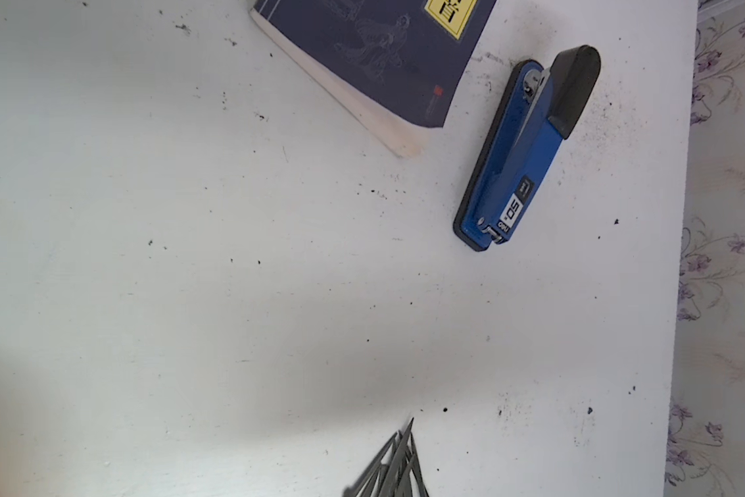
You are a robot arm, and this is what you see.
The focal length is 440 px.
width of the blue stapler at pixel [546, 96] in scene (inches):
2.2
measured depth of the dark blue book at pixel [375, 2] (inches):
11.3
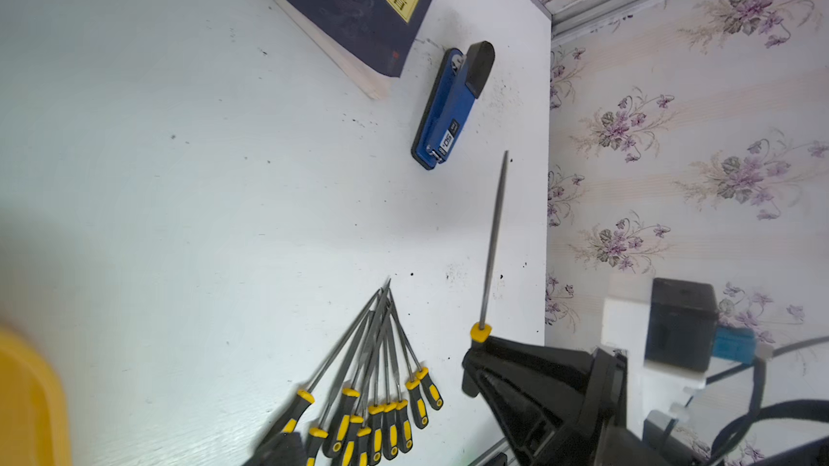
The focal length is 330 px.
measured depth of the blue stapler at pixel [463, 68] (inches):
15.5
